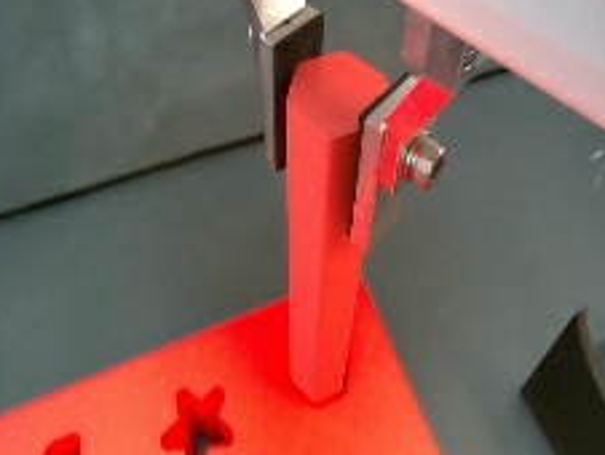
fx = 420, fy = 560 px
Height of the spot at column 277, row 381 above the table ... 2 inches
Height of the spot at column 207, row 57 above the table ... 2 inches
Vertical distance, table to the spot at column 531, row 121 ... 0 inches
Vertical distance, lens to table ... 10 inches
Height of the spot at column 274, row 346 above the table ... 2 inches
